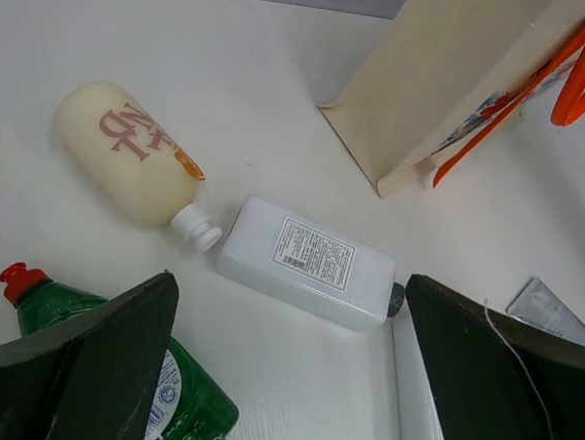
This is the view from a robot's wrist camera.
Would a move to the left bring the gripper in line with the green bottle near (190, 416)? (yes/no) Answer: yes
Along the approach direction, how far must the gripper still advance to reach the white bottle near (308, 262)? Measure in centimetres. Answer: 13.6 centimetres
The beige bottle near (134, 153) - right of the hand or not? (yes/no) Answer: no
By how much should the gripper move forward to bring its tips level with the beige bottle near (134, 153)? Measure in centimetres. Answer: 17.7 centimetres
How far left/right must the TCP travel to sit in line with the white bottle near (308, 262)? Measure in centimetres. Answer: 0.9 centimetres to the right
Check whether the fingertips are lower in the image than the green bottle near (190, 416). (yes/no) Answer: no
